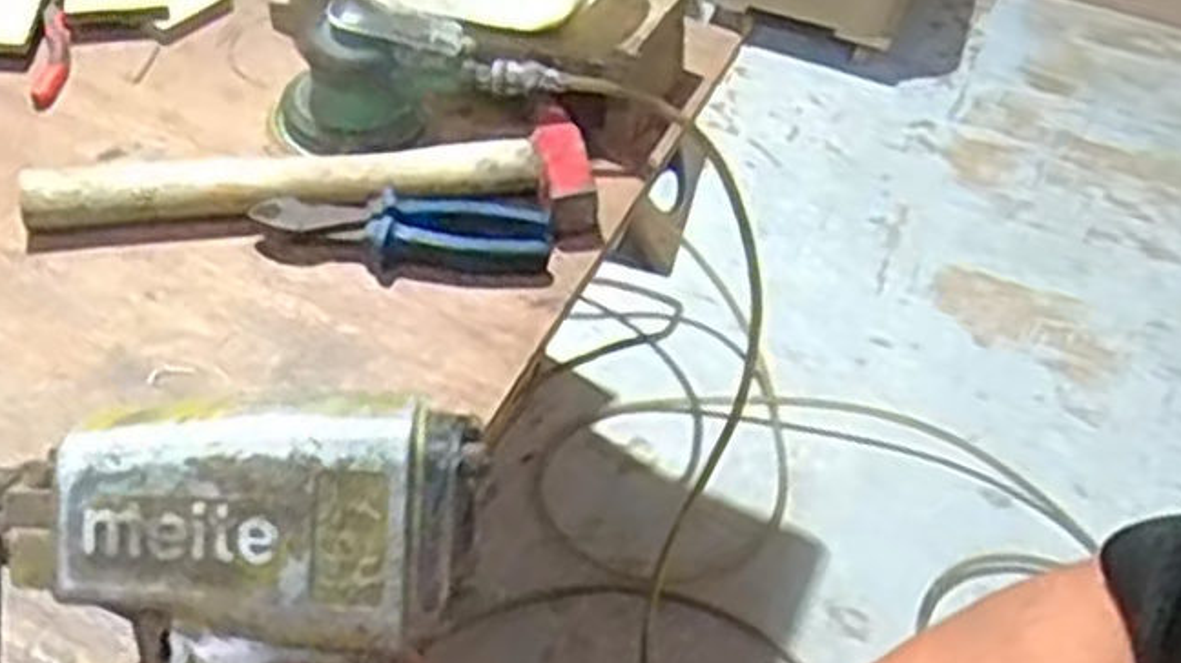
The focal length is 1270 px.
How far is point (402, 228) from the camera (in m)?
0.761
